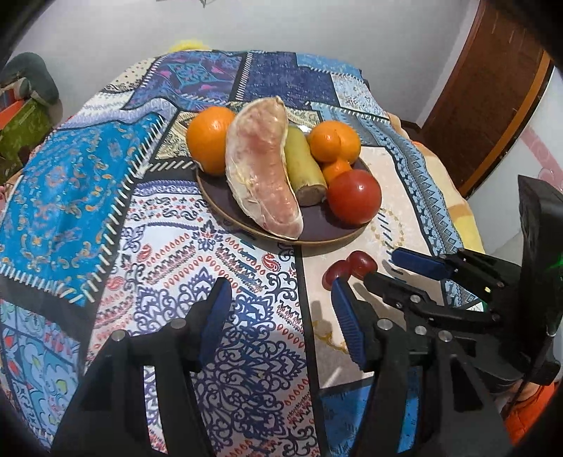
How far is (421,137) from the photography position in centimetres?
171.8

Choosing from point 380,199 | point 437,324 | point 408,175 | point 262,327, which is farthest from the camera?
point 408,175

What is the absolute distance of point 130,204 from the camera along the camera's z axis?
0.578ft

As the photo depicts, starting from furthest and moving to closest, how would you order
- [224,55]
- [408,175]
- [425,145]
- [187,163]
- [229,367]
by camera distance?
1. [425,145]
2. [224,55]
3. [408,175]
4. [187,163]
5. [229,367]

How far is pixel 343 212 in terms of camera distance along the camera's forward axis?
0.175 metres

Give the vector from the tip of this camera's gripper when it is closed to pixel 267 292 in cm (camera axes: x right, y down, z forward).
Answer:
(-1.1, 1.6, 3.0)

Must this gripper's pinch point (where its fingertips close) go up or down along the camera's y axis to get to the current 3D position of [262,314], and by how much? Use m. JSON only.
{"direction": "down", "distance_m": 0.029}

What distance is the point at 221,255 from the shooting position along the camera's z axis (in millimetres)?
169

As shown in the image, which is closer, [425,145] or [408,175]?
[408,175]

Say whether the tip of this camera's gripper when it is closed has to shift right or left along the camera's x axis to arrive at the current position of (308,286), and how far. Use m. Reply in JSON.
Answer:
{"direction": "right", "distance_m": 0.021}

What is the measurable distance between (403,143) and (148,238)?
1.345 ft

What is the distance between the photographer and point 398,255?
6.83 inches

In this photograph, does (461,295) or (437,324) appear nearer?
(437,324)

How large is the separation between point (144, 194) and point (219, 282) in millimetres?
146

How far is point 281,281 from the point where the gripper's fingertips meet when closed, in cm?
3.8

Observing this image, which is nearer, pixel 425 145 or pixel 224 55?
pixel 224 55

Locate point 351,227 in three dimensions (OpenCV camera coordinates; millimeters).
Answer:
(62, 1, 186)

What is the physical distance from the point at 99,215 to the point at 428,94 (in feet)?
7.811

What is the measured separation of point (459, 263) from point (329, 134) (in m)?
0.168

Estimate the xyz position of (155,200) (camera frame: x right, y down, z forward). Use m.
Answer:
(-0.122, -0.025, 0.181)

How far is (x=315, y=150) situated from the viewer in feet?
0.655

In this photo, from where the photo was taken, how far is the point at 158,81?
27.5 cm

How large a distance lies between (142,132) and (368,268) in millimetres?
296

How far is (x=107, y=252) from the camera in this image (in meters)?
0.147

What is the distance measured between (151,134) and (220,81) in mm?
223

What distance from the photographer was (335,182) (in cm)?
18.0

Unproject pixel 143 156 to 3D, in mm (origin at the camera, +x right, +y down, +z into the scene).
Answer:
(-162, -82, 207)
